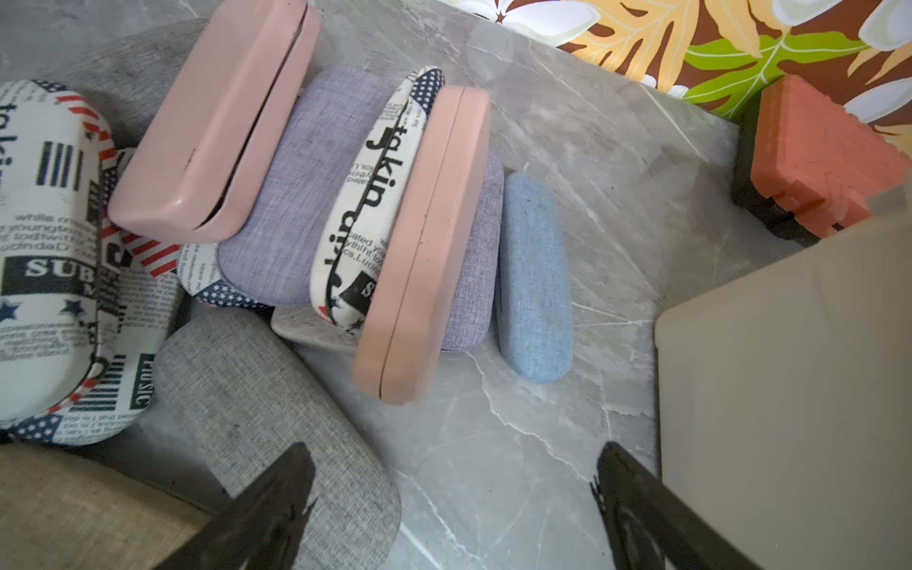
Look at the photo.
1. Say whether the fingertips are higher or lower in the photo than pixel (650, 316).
lower
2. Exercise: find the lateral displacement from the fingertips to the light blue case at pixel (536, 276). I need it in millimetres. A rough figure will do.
61 to the right
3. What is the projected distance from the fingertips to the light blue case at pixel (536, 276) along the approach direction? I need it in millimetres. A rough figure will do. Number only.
152
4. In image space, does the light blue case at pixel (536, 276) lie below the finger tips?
no
